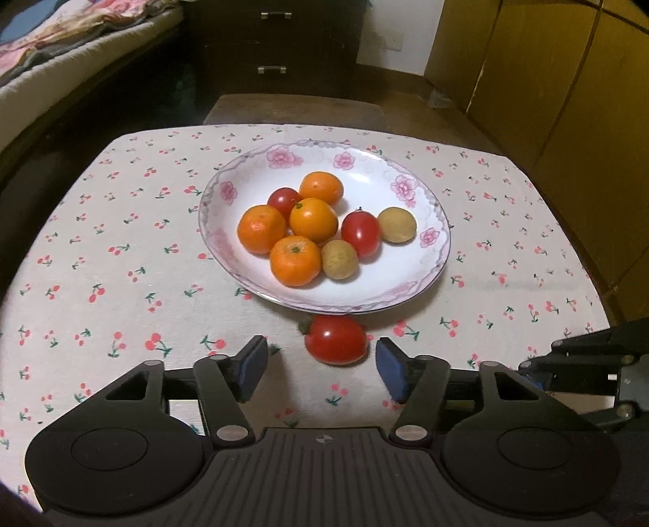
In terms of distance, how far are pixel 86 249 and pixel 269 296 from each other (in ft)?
0.580

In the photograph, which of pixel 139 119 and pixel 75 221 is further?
pixel 139 119

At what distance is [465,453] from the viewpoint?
51 mm

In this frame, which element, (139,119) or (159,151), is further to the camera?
(139,119)

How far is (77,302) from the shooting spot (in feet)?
0.552

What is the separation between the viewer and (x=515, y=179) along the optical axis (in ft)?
1.153

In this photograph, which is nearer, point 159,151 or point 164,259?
point 164,259

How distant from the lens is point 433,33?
1019 millimetres

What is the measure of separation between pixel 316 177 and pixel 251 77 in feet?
2.854

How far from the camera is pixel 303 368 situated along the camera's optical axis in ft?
0.571

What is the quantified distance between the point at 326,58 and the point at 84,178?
2.851 ft

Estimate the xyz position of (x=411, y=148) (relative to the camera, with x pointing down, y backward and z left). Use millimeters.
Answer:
(-154, -341, -109)

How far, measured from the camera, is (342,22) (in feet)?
2.334

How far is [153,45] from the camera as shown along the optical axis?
47.0 cm

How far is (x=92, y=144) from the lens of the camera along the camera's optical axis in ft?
1.089

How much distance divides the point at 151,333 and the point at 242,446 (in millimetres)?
145

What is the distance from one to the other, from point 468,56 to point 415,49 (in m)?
0.357

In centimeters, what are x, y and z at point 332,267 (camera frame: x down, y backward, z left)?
(-0.4, -19.2, -0.5)

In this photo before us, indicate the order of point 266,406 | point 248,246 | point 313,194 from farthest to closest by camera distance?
1. point 313,194
2. point 248,246
3. point 266,406

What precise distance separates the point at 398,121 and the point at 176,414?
3.916 ft

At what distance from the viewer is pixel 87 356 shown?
149mm

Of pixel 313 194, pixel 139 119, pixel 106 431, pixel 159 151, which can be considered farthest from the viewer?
pixel 139 119

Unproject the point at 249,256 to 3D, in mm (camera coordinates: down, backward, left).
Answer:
(-12, -203, 51)
